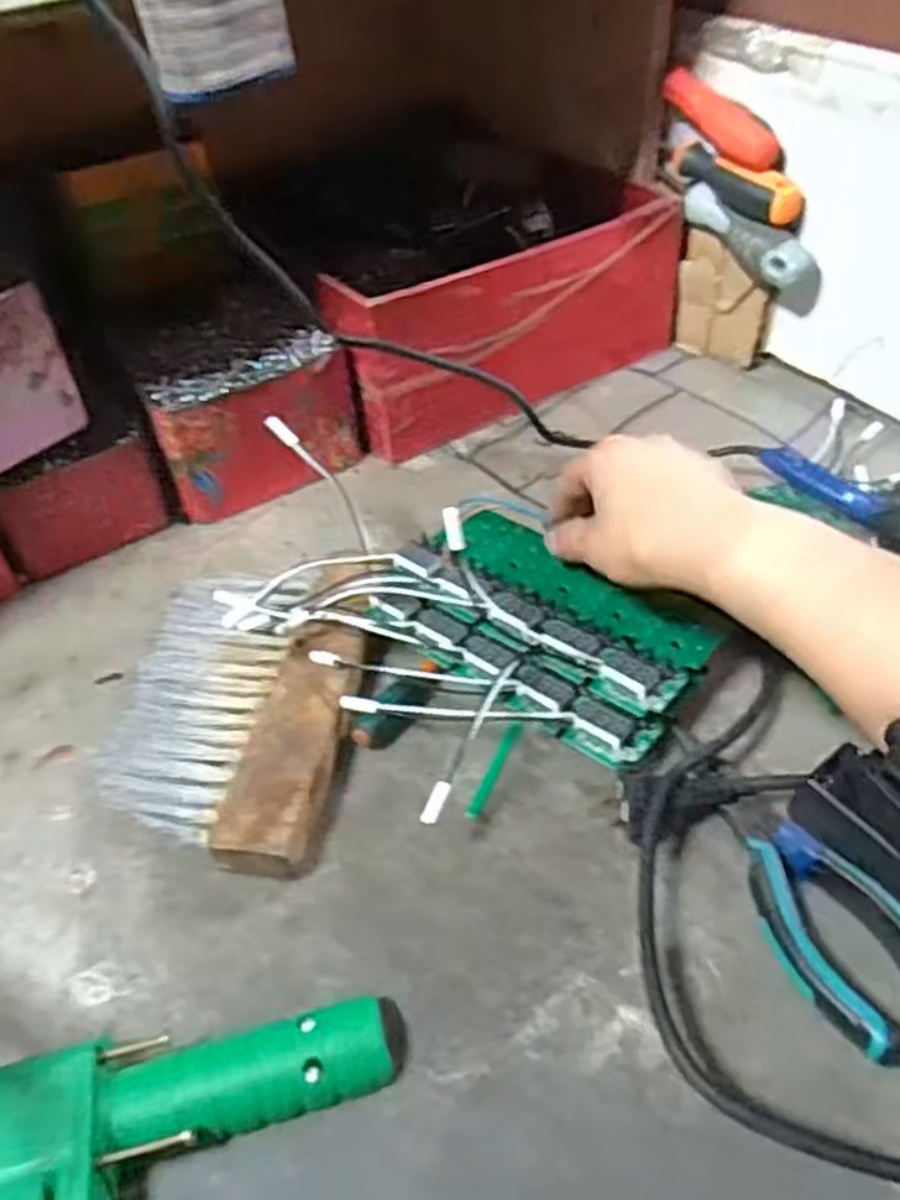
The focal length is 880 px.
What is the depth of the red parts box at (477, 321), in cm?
65.0
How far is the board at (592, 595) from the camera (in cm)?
45.5
